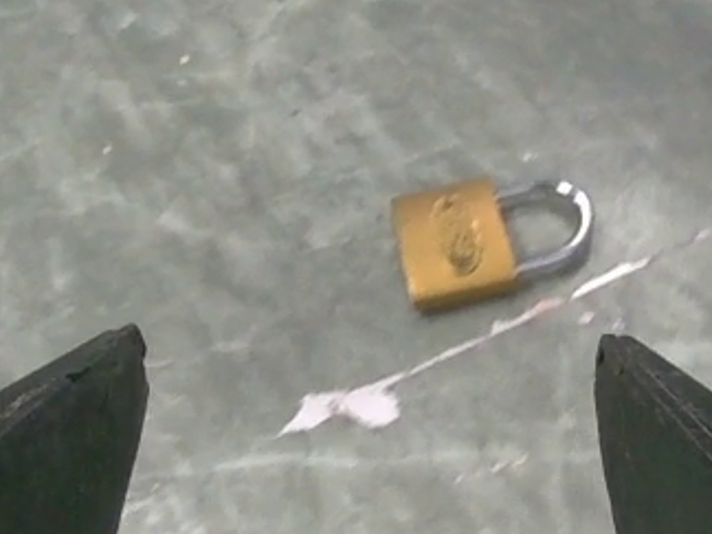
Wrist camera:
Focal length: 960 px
If someone looks at a mirrored copy of this photo, which side, left or right, should they search for the padlock?
=> left
To centre the padlock by trimming the frame, which side should I trim, left or right?
=> left
